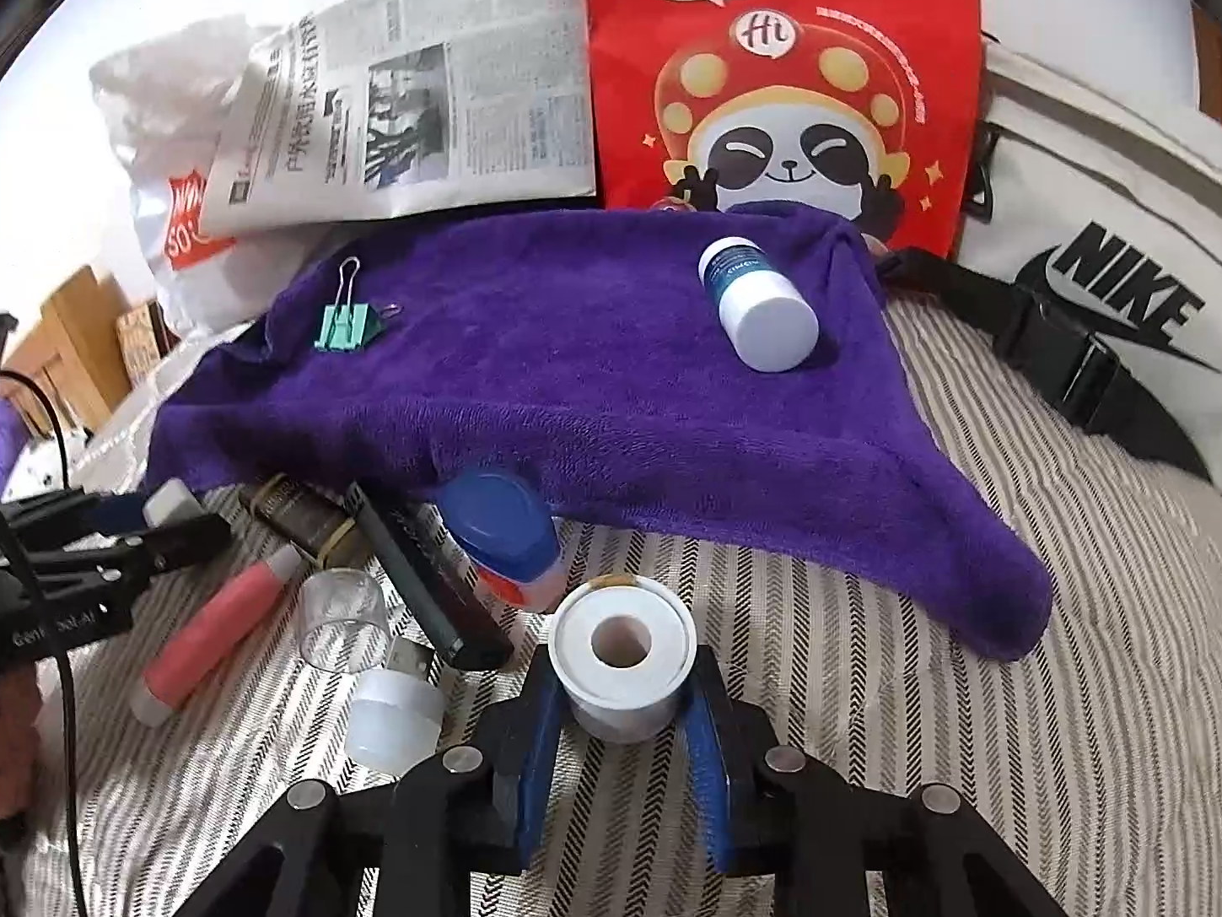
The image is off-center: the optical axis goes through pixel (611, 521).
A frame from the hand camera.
Query: I need the 3D location of the blue label in the camera's coordinate frame (x right, y down, z forward). What is it in inches?
Result: (1.9, -4.6, 7.9)
Query: Suppose the camera sits at the origin with axes x right, y down, z forward. Where, in inches, is the teal binder clip?
Result: (-5.9, -4.4, 9.4)
Query: Compute the position of the white tape roll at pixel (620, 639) relative to the camera in inches. Axis convention: x right, y down, z forward.
Result: (0.0, 0.9, 4.2)
